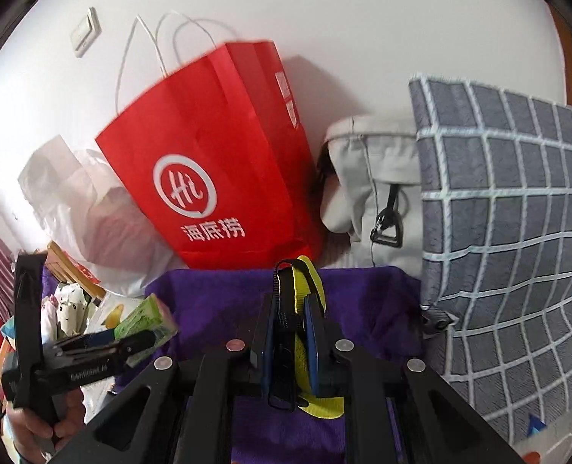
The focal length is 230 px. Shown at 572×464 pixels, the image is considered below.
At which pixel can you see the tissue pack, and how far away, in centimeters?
(144, 316), 19.9 centimeters

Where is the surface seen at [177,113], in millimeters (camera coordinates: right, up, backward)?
(-102, 112, -183)

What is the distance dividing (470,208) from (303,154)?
0.631ft

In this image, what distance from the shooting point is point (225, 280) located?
0.964ft

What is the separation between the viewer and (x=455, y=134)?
115 mm

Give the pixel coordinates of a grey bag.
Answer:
(376,187)

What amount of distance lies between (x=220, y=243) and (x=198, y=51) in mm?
272

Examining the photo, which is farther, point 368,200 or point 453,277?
point 368,200

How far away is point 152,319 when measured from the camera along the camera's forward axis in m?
0.197

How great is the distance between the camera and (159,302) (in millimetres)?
216

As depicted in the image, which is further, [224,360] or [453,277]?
[453,277]

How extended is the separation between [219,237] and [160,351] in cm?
18.0

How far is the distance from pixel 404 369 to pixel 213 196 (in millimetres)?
231

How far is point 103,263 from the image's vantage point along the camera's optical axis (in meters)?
0.284

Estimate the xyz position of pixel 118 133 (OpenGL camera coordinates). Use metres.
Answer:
(-0.197, 0.117, -0.205)

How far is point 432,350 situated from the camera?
5.75 inches

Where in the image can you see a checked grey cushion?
(506, 229)

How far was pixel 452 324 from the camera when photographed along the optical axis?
0.467 ft

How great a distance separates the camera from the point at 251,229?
0.262m

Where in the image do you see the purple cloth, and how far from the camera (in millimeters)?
(217,297), 303 millimeters

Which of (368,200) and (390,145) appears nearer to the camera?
(390,145)

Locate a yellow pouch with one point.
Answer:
[304, 286]
